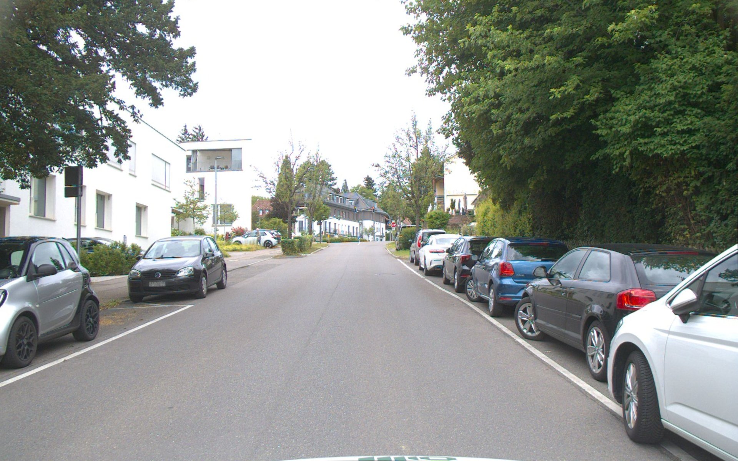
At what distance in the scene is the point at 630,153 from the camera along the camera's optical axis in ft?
38.3

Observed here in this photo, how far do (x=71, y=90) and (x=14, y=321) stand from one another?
4.19 meters

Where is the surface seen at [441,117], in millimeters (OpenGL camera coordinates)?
(2087, 3243, -19353)

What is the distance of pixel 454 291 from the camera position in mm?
16010

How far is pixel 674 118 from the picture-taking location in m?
10.8

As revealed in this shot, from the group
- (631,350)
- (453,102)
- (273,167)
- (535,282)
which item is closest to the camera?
(631,350)

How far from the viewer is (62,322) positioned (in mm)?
8476

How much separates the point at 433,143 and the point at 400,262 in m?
11.7

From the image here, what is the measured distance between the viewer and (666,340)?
4.29 m

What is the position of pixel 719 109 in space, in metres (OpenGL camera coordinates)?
(5.99, 1.95, -10.79)

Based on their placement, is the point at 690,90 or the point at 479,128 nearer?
the point at 690,90

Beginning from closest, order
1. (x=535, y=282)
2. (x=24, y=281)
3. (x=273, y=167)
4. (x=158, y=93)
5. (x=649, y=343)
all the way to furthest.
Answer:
(x=649, y=343) < (x=24, y=281) < (x=535, y=282) < (x=158, y=93) < (x=273, y=167)

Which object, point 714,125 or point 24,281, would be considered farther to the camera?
point 714,125

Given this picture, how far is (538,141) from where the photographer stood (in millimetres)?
14641

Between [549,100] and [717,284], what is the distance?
1094cm

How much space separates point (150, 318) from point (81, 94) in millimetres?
3961

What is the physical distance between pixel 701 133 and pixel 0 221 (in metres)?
19.3

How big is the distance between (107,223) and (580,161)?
26435mm

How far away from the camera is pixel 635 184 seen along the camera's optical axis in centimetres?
1396

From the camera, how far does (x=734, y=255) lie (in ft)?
12.6

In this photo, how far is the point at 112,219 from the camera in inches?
1332

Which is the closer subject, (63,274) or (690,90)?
(63,274)

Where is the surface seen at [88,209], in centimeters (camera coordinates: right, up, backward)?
(-1426, 81, -3092)
